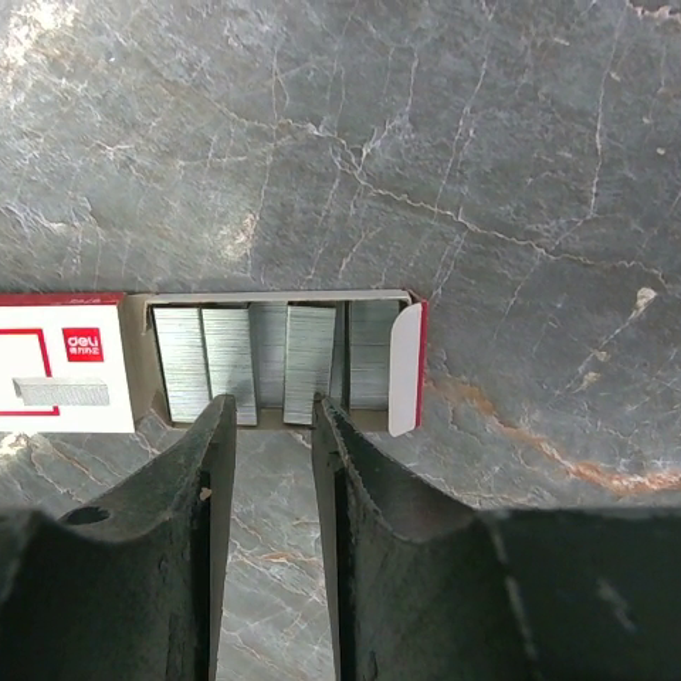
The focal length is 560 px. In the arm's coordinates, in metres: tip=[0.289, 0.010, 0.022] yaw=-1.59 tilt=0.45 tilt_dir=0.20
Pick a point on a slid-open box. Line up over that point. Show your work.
Slid-open box: at (37, 362)
Going straight down, the gripper lands at: (275, 387)
Gap right in the picture ≈ -0.062 m
Gap up in the picture ≈ 0.012 m
Picture right, in the arm's axes = (cos(yaw), sin(yaw)) = (cos(-1.59), sin(-1.59)) = (-0.019, -1.000)
Picture up, in the arm's axes = (-sin(yaw), cos(yaw)) = (1.000, -0.019)
Move = gap right × picture right + gap up × picture up = -0.062 × (-0.019, -1.000) + 0.012 × (1.000, -0.019) = (0.013, 0.062) m
Target = tip + move = (0.289, 0.010) + (0.013, 0.062) = (0.302, 0.072) m
Length of the move = √(0.013² + 0.062²) = 0.063 m
Lined up to begin with (within 0.02 m)? 0.063 ≥ 0.02, so no
